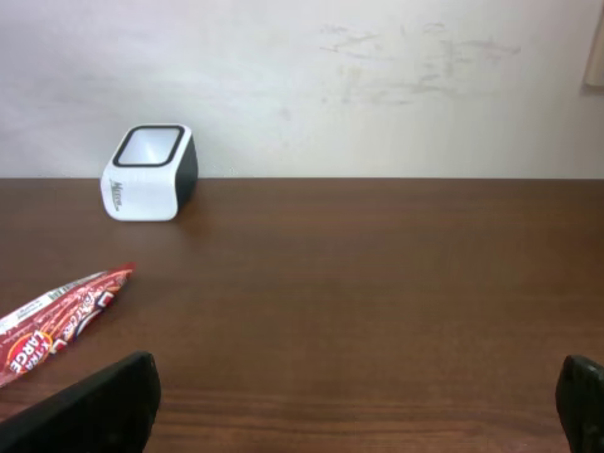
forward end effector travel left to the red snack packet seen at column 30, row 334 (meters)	0.17
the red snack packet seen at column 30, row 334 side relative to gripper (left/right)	left
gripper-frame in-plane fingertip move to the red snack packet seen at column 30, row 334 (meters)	left: 0.25 / down: 0.13
